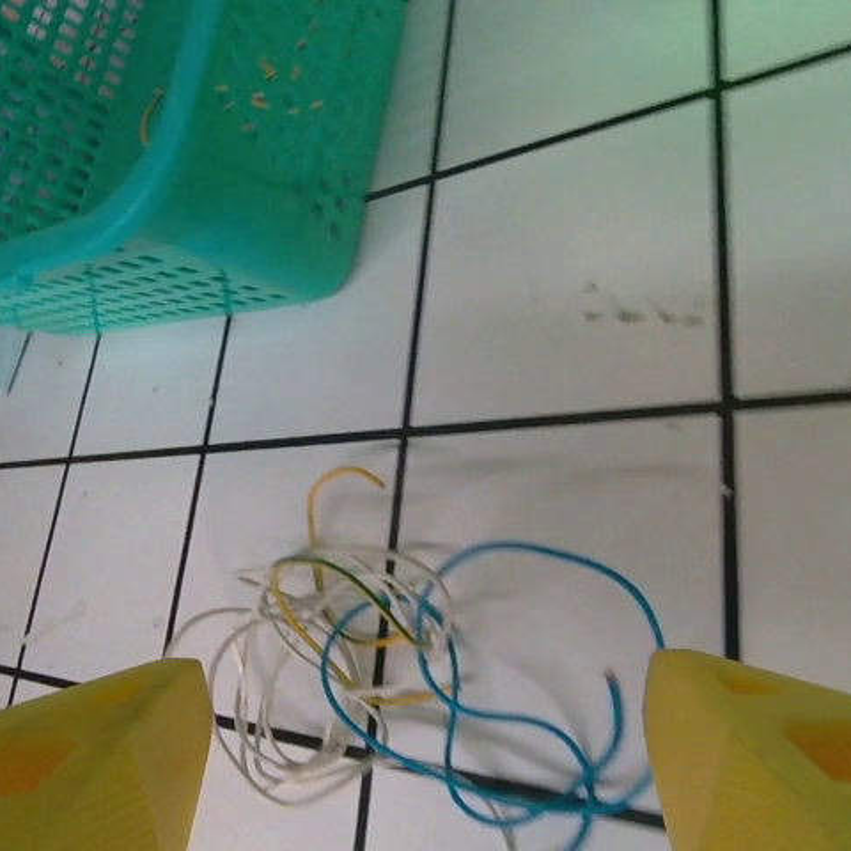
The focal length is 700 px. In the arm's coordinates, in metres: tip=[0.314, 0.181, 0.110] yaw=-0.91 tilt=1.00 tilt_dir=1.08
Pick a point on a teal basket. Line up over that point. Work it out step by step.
Teal basket: at (78, 167)
Going straight down, the gripper lands at: (642, 710)
Gap right in the picture ~ -0.254 m
Gap up in the picture ~ 0.284 m
Picture right, in the arm's axes = (cos(yaw), sin(yaw)) = (cos(-0.91), sin(-0.91)) = (0.614, -0.790)
Picture up, in the arm's axes = (-sin(yaw), cos(yaw)) = (0.790, 0.614)
Move = gap right * picture right + gap up * picture up = -0.254 * (0.614, -0.790) + 0.284 * (0.790, 0.614) = (0.068, 0.375) m
New position = tip + move = (0.314, 0.181) + (0.068, 0.375) = (0.382, 0.556) m
Length of the move = sqrt(0.068**2 + 0.375**2) = 0.381 m
Lined up before the move (within 0.02 m)? 0.381 >= 0.02, so no
